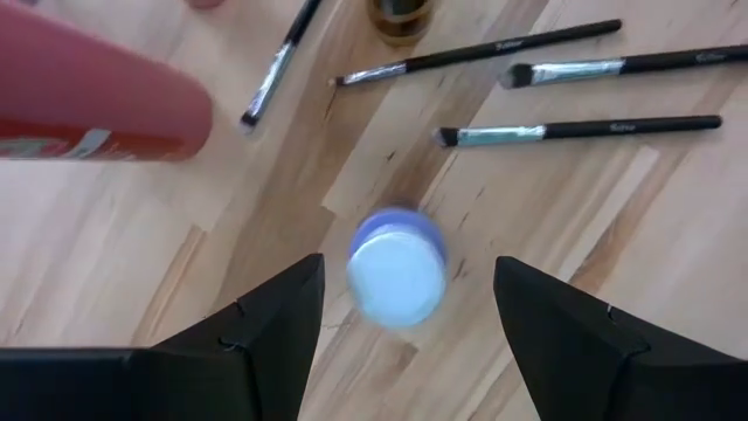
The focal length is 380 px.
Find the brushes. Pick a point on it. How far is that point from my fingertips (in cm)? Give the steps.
Where the fingertips would meet: at (411, 280), depth ≈ 11.0 cm
Brushes: at (583, 132), depth ≈ 18.3 cm
Forward = object depth - fingertip depth = 18.3 - 11.0 = 7.3 cm
Right of the fingertips ≈ 9.1 cm
Down from the fingertips ≈ -5.8 cm
Total distance = sqrt(forward^2 + right^2 + down^2) = sqrt(7.3^2 + 9.1^2 + (-5.8)^2) = 13.0 cm
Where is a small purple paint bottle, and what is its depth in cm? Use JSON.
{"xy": [397, 268], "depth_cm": 10.3}
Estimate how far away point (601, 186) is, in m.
0.190
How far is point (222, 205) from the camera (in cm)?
20.9
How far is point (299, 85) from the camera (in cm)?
19.8
